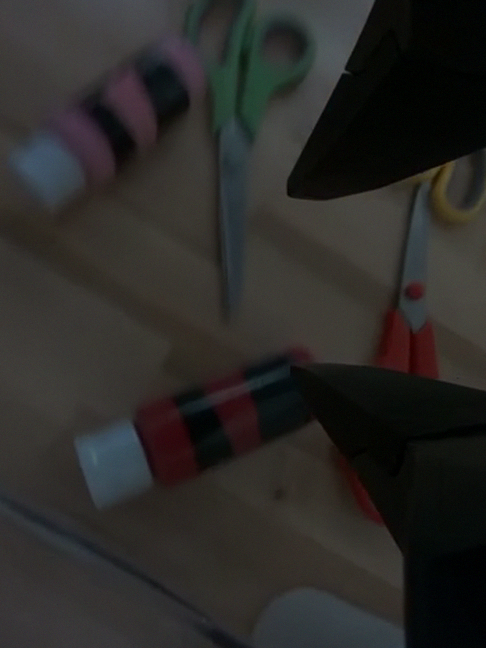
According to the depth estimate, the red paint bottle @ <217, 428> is 17.0cm from the camera.
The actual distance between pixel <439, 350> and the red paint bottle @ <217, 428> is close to 14.1cm.
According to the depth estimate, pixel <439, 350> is 24.5cm from the camera.
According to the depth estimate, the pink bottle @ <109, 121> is 18.5cm from the camera.
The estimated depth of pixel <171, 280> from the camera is 21.0cm.
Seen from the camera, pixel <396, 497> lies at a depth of 6.2cm.
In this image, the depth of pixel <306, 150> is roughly 9.3cm.
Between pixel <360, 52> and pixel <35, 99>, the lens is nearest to pixel <360, 52>.
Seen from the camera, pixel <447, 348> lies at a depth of 24.7cm.
